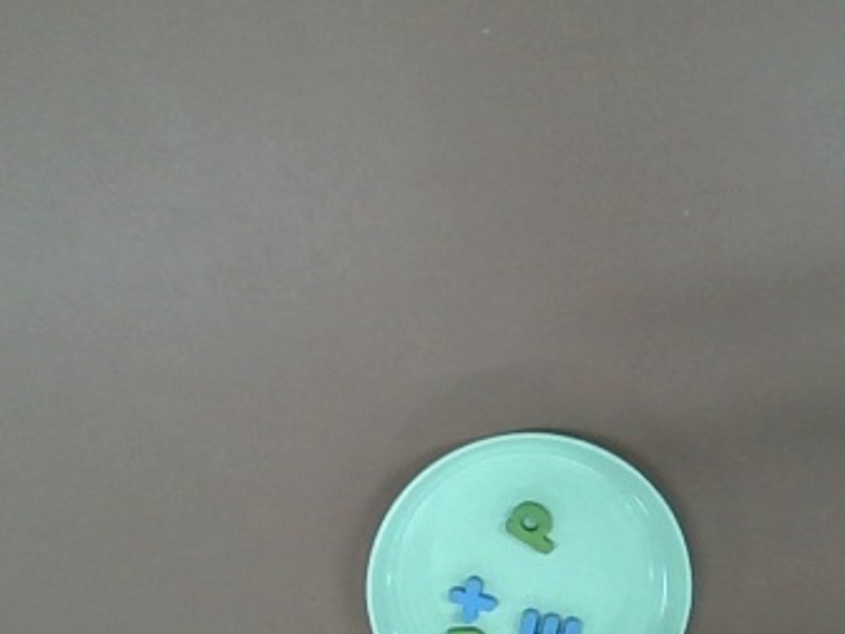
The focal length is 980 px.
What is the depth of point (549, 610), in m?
0.62
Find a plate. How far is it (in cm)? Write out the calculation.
Position in the image: (526, 564)
Edges: (368, 587), (690, 587)
Span in pixels = 690 - 368 = 322 px
True span ≈ 19.9 cm
Distance from the camera = focal length * true span / span in pixels = 980 * 19.9 / 322 = 60.6 cm
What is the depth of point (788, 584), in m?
0.63
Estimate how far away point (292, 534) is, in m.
0.62
